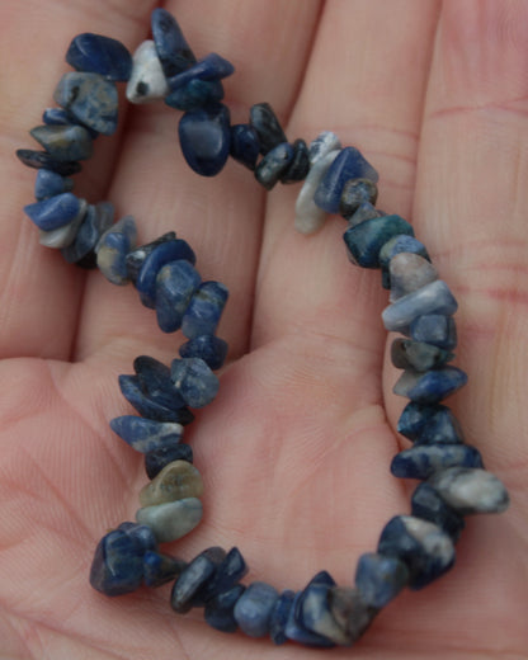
<question>In terms of depth, which comes first from the camera: the mottled blue stone at pixel <418, 548> or the pale grey bead at pixel <307, 193>?</question>
<answer>Between the mottled blue stone at pixel <418, 548> and the pale grey bead at pixel <307, 193>, the lens is nearest to the mottled blue stone.</answer>
<question>Give me the range from the camera to the sodalite bracelet at pixel <206, 354>.</question>
<answer>The camera depth at the sodalite bracelet at pixel <206, 354> is 0.128 metres.</answer>
<question>depth from camera for the polished stone bead at pixel <433, 460></question>
<answer>The picture puts the polished stone bead at pixel <433, 460> at a depth of 0.112 metres.</answer>
<question>How far from the mottled blue stone at pixel <418, 548> is the sodalite bracelet at pixel <206, 354>?</question>
<answer>Going straight from the sodalite bracelet at pixel <206, 354> to the mottled blue stone at pixel <418, 548> covers 0.037 metres.</answer>
<question>What would you say the width of the pale grey bead at pixel <307, 193> is?</question>
<answer>The span of the pale grey bead at pixel <307, 193> from edge to edge is 0.004 metres.</answer>
<question>Check the length of the sodalite bracelet at pixel <206, 354>.</question>
<answer>The true length of the sodalite bracelet at pixel <206, 354>, not its pixel size, is 0.074 metres.</answer>
